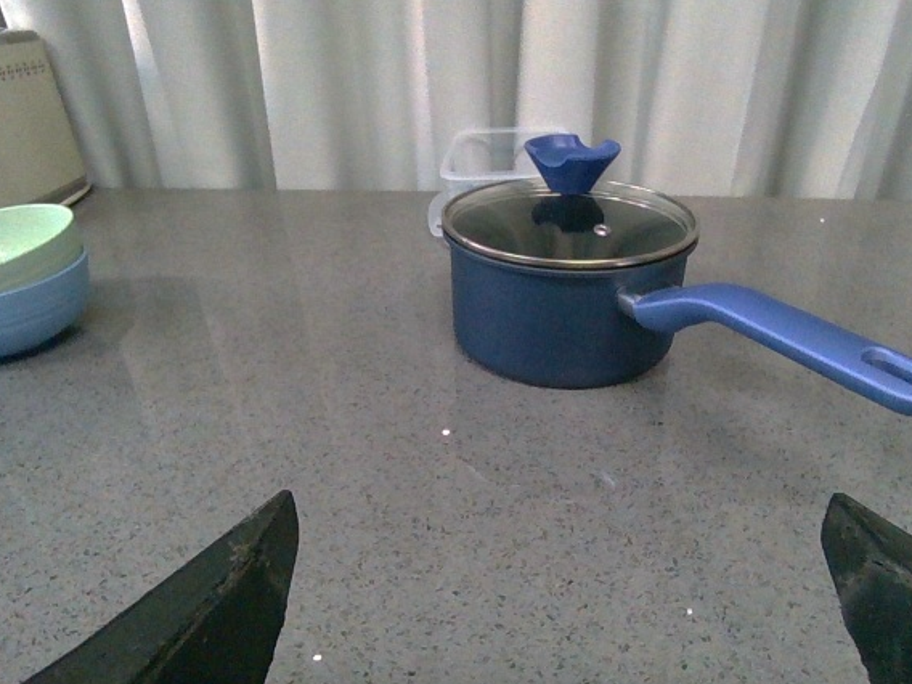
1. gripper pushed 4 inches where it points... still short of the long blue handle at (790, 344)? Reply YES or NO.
YES.
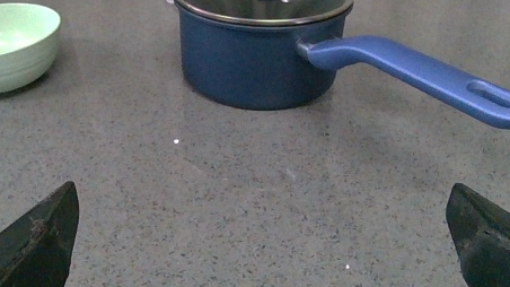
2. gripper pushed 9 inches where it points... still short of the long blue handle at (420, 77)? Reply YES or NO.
NO.
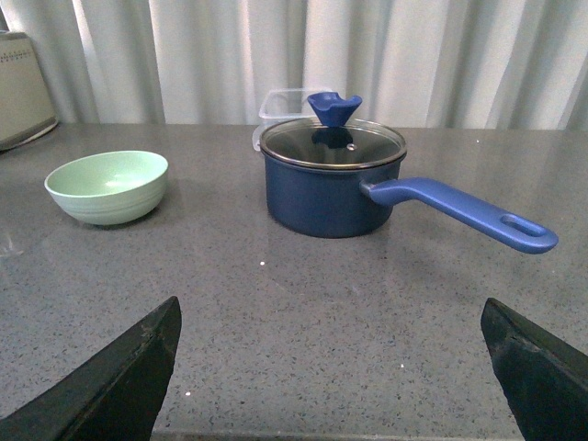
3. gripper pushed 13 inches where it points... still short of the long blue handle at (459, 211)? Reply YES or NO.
NO.
